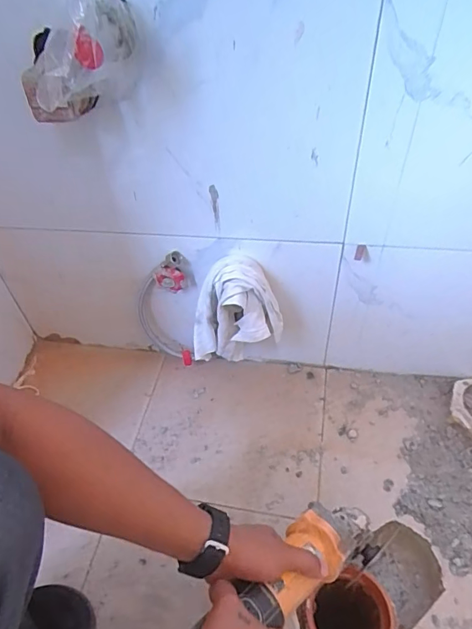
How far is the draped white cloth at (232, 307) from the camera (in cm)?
65.6
